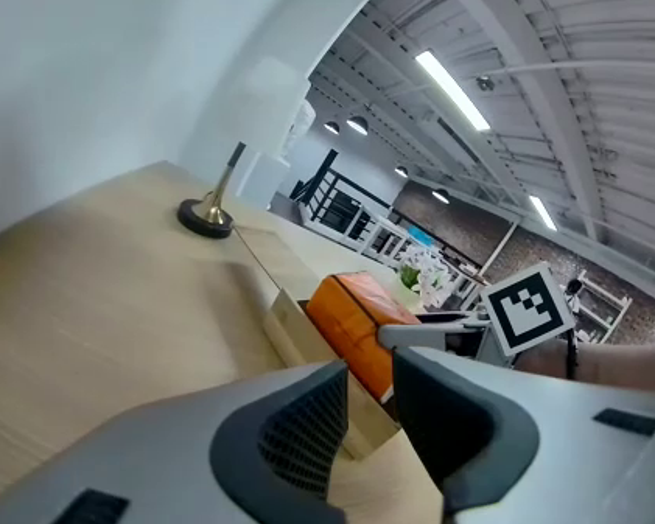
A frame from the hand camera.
Where along the depth axis is the pack seen at (350, 314), counting from the camera? Use a full sentence.

The distance between the camera and the pack seen at (350, 314) comes out to 0.28 m.

Give me the depth of point (378, 134). Tell me briefly.

The distance from the camera to point (378, 134) is 4.50 m.

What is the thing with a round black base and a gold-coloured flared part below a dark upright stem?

It looks like a small stand or holder with a black base, a brass-coloured flared body and a dark stem.

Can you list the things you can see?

I can see my gripper's two black fingers, an orange package in a wooden box, a black and gold stand, a wooden table, a second gripper with a black-and-white square marker, part of a person's arm, a potted plant with white flowers, railings, a brick wall and ceiling lights.

Where along the depth axis is point (472, 178), counting from the camera? Tell me briefly.

The picture puts point (472, 178) at a depth of 3.88 m.

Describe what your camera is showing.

My gripper is over a light wooden table where an orange package sits in a wooden box, with another gripper bearing a square marker reaching in from the right and a large room with a white beamed ceiling behind.

